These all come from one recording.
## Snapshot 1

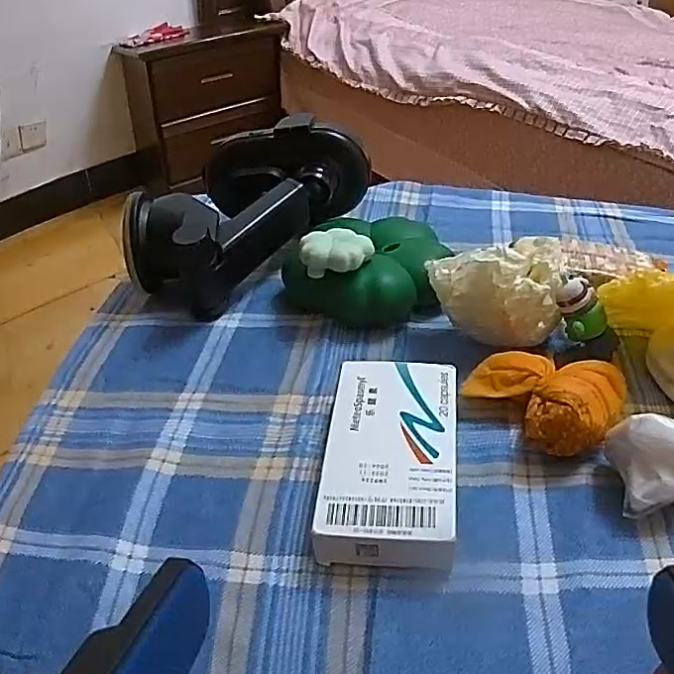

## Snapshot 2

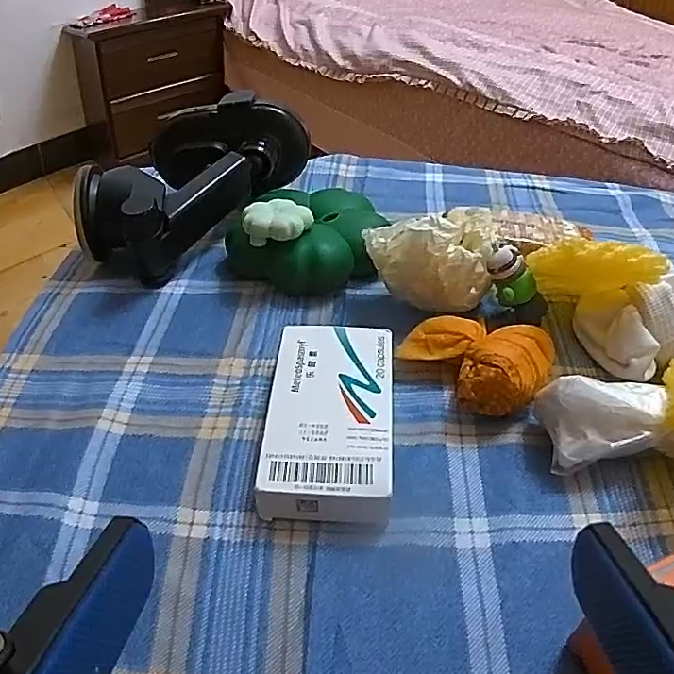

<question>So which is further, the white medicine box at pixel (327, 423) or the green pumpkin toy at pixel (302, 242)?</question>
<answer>green pumpkin toy</answer>
